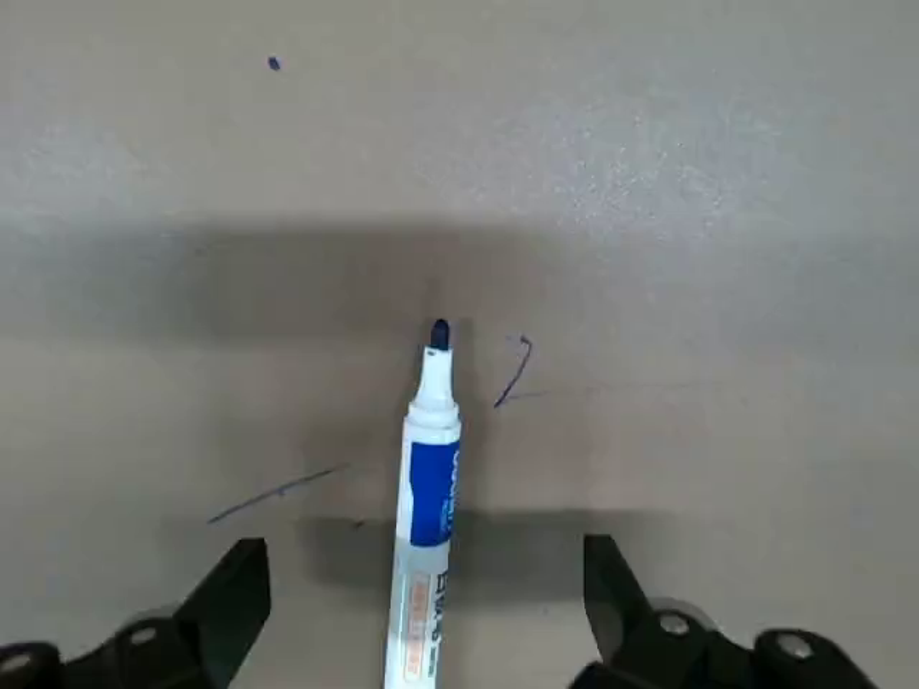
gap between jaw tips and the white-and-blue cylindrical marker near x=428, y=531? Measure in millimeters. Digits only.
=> 14
